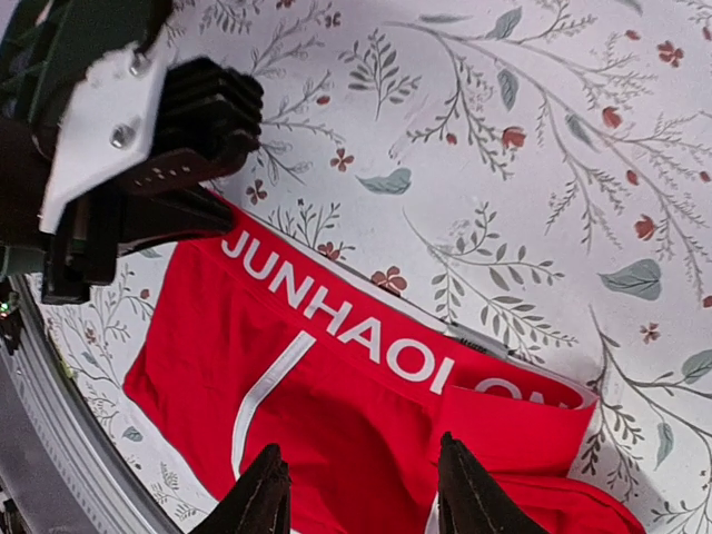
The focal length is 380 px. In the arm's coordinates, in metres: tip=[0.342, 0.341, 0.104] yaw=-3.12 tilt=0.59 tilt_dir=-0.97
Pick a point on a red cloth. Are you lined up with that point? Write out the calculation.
Red cloth: at (265, 350)
Where the gripper would land: (422, 381)
Error right in the image ≈ -0.089 m
Error up in the image ≈ 0.010 m
Image right, in the arm's axes = (cos(yaw), sin(yaw)) = (cos(-3.12), sin(-3.12)) = (-1.000, -0.022)
Image up, in the arm's axes = (-sin(yaw), cos(yaw)) = (0.022, -1.000)
Move = error right × image right + error up × image up = -0.089 × (-1.000, -0.022) + 0.010 × (0.022, -1.000) = (0.089, -0.008) m
Target = tip + move = (0.342, 0.341) + (0.089, -0.008) = (0.431, 0.333) m
Distance to move = √(0.089² + (-0.008)²) = 0.089 m
Lined up (within 0.02 m)? 0.089 ≥ 0.02, so no
